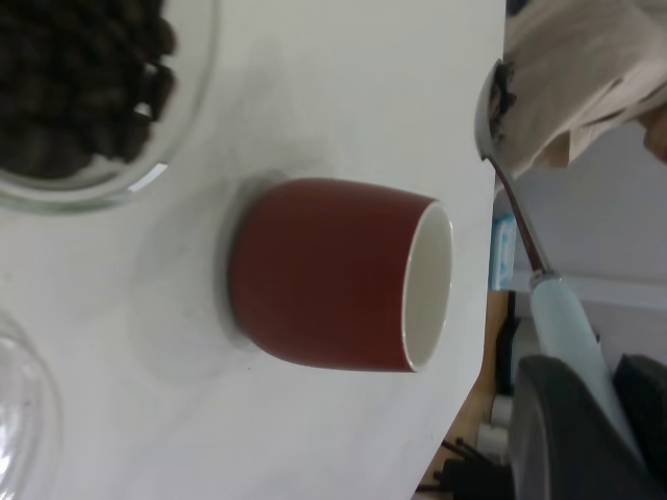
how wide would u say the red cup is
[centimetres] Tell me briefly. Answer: Just about 11.5 cm.
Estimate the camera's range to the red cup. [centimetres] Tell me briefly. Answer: It's about 27.0 cm away.
